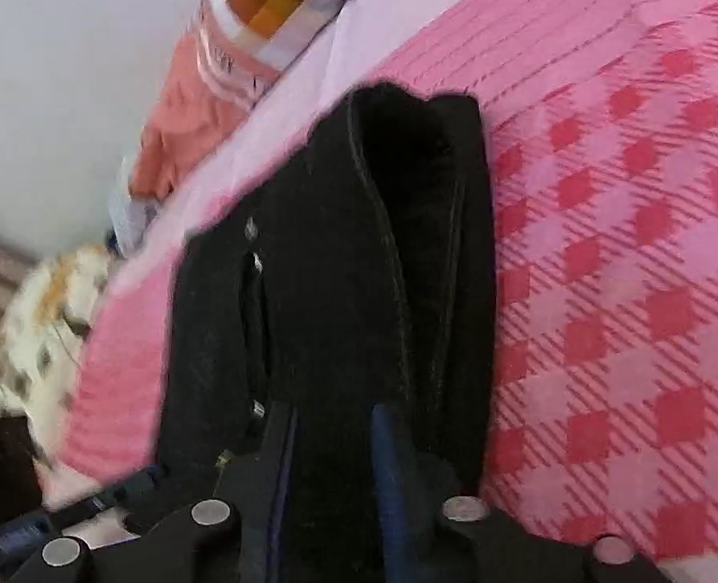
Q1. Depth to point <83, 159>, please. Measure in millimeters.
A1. 860 millimeters

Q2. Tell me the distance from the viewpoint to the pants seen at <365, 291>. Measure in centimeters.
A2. 14.4 centimeters

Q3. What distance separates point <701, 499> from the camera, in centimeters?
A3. 7.5 centimeters

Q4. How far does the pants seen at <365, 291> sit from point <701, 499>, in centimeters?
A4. 10.4 centimeters

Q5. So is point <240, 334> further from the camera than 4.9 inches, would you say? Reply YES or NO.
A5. YES

